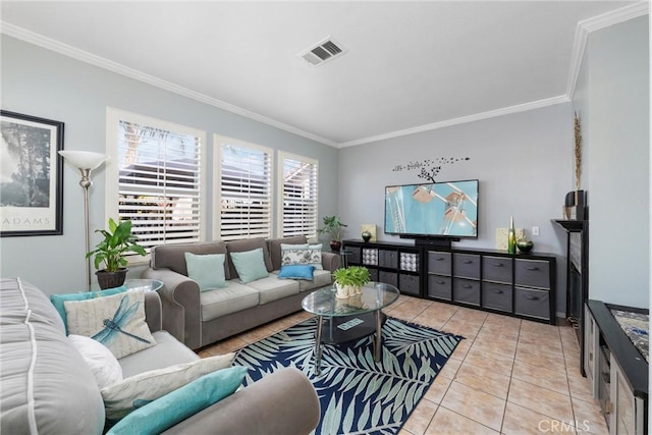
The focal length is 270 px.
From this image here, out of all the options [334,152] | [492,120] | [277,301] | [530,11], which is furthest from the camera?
[334,152]

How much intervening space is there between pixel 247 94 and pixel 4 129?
2.10 metres

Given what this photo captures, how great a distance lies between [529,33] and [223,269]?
354 cm

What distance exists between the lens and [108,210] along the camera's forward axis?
8.71 ft

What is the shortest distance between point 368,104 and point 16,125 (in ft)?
11.2

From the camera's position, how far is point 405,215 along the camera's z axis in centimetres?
443

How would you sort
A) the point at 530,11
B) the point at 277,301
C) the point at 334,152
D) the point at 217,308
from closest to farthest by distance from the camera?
the point at 530,11 < the point at 217,308 < the point at 277,301 < the point at 334,152

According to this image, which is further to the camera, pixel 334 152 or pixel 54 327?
pixel 334 152

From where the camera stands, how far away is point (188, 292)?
7.58ft

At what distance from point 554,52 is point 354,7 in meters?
1.90

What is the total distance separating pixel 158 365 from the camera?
151 centimetres

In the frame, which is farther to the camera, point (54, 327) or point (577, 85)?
point (577, 85)

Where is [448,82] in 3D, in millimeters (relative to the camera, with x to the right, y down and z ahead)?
(1332, -1470, 2928)

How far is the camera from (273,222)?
13.8 feet

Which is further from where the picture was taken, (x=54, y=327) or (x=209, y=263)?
(x=209, y=263)

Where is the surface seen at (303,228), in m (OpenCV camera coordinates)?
(-0.40, 0.20, 4.76)

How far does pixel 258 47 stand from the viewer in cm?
234

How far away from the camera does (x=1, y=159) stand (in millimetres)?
2107

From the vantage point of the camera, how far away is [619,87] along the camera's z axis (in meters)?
1.89

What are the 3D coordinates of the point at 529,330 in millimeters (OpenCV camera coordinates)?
(2214, 1232, 2939)

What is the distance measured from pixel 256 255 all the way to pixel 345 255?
6.13 feet

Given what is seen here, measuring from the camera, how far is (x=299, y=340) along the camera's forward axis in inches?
106

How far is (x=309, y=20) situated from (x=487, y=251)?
337cm
